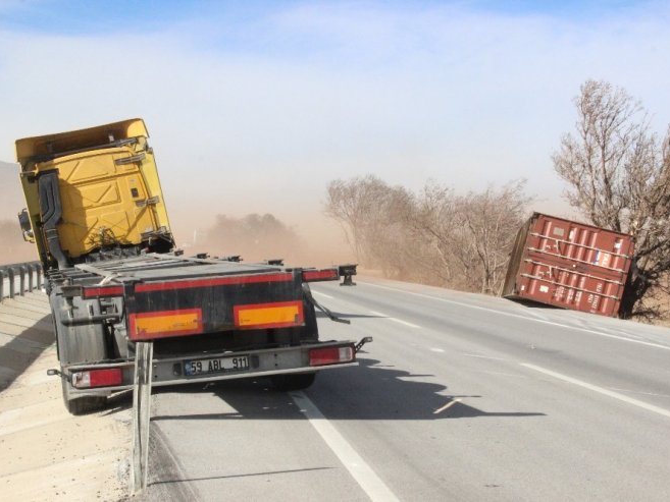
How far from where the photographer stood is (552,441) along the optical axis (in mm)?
6292

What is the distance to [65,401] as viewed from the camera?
7.65m

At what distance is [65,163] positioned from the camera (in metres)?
12.4

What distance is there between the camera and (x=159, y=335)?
19.9ft

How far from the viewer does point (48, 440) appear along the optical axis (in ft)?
23.0

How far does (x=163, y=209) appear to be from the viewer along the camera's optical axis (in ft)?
42.7

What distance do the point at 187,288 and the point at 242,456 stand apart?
134cm

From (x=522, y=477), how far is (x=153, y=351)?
302cm

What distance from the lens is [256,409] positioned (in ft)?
24.8

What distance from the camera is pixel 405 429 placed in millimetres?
6714

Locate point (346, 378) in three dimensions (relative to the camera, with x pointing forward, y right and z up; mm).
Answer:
(9252, 130, -1478)

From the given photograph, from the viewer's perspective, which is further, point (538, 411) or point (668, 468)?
point (538, 411)

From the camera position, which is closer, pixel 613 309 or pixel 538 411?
pixel 538 411

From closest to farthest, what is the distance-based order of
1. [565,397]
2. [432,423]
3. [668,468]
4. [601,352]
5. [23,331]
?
[668,468], [432,423], [565,397], [601,352], [23,331]

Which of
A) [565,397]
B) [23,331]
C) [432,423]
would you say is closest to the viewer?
[432,423]

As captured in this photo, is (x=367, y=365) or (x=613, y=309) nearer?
(x=367, y=365)

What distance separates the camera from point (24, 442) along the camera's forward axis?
7115mm

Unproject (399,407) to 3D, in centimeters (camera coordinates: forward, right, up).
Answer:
(758, 61, -149)

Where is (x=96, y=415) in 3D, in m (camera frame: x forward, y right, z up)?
(7.60, -2.28, -1.58)

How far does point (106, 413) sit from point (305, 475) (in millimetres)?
2990

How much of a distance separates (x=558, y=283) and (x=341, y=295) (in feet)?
22.1

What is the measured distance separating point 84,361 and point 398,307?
548 inches

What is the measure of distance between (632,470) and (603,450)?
0.52 meters
